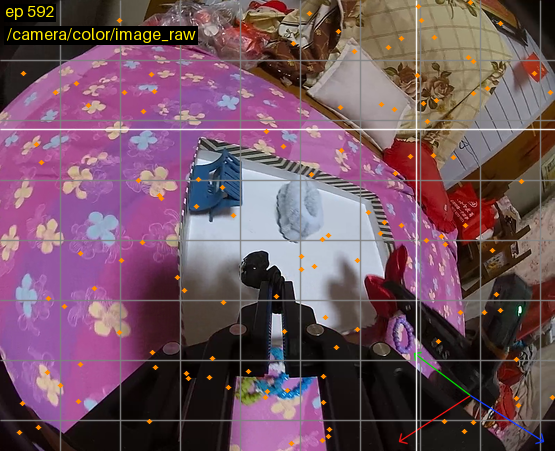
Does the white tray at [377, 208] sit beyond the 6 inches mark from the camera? Yes.
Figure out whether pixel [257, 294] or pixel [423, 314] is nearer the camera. Pixel [423, 314].
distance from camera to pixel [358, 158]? Around 18.7 inches.
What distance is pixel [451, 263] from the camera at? Around 23.5 inches.
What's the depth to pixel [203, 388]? Around 1.9 inches.
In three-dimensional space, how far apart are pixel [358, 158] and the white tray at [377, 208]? Around 6.8 inches.
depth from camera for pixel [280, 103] Around 17.2 inches.
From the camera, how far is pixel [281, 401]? Around 6.8 inches.
